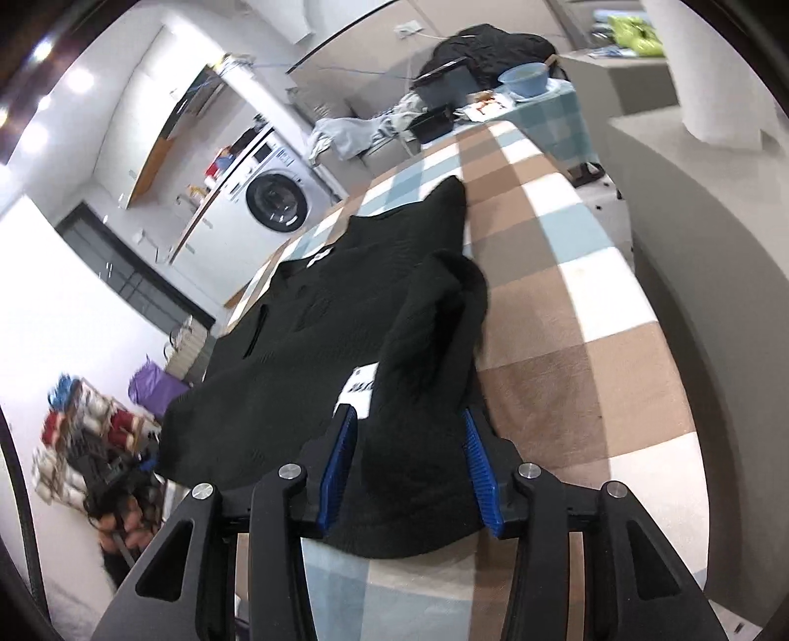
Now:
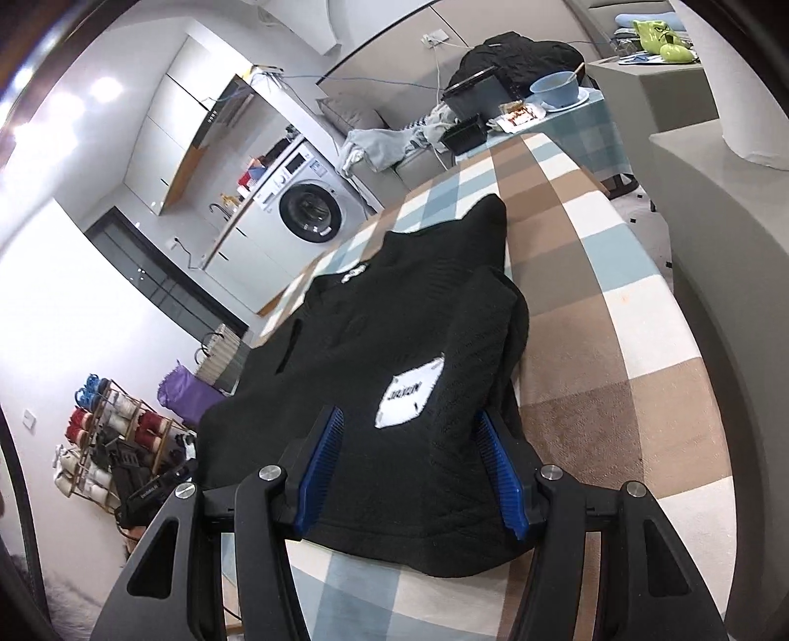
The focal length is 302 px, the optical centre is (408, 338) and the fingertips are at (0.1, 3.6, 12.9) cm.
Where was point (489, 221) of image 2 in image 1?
[450, 203]
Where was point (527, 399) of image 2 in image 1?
[486, 364]
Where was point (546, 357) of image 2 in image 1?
[504, 324]
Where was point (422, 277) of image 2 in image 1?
[381, 257]
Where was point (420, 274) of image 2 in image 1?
[383, 255]
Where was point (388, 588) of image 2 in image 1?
[360, 573]
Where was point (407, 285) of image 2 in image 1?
[367, 265]
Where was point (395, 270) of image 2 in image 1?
[358, 252]
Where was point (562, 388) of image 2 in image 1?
[521, 353]
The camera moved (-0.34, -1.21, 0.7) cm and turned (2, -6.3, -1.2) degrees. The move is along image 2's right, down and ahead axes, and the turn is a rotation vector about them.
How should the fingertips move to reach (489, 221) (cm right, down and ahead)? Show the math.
In image 1: (450, 203)
Lens distortion: small
With the camera's turn undone = (450, 203) rotated by (-2, 6.3, 1.2) degrees = (486, 214)
Shift in y = 214 - 221 = -7 px, too small to triangulate
Depth ~ 25.3 cm
Right of the camera ~ 7.4 cm
Down from the camera ~ -10.7 cm
From the fingertips = (right, down, depth) - fingertips = (7.4, -10.7, 25.3) - (0.1, 3.6, 12.9) = (7.3, -14.3, 12.4) cm
Between the fingers? no
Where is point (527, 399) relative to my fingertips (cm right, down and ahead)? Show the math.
In image 1: (486, 364)
Lens distortion: too large to triangulate
Depth ~ 16.1 cm
Right of the camera ~ 6.8 cm
Down from the camera ~ 3.4 cm
From the fingertips = (right, down, depth) - fingertips = (6.8, 3.4, 16.1) - (0.1, 3.6, 12.9) = (6.7, -0.2, 3.2) cm
Between the fingers? no
